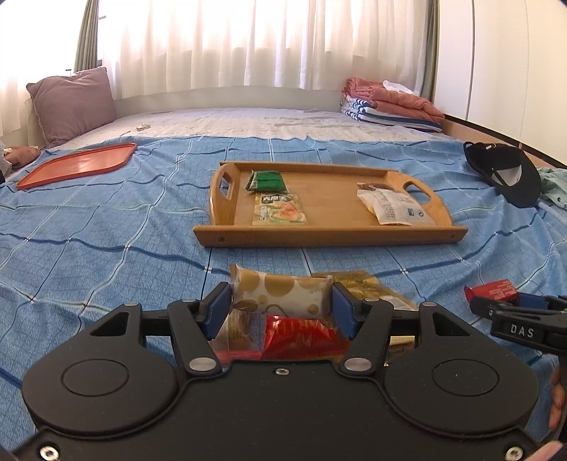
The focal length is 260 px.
Compute the norm of the vector from the spot at [236, 242] to the spot at [288, 178].
1. 0.440 m
2. 0.221 m

2

In this image, which is closer: the spot at [460, 250] or the spot at [200, 312]?
1. the spot at [460, 250]
2. the spot at [200, 312]

2

need distance the spot at [62, 234] to the spot at [460, 250]
1. 0.574 m
2. 2.248 m
3. 1.136 m
4. 0.290 m

1

Report the depth value at the spot at [216, 132].
1. 0.438 m
2. 0.220 m
3. 0.873 m
4. 1.741 m

3

how much farther is the spot at [288, 178] compared to the spot at [236, 242]
1. 0.561 m
2. 0.186 m
3. 0.268 m
4. 0.388 m

2

How much distance separates the camera from the spot at [301, 206]?
1. 0.204 m
2. 0.386 m

2

Tell me if the spot at [62, 234] is nearer to the camera than 0.15 m.
1. No
2. Yes

1

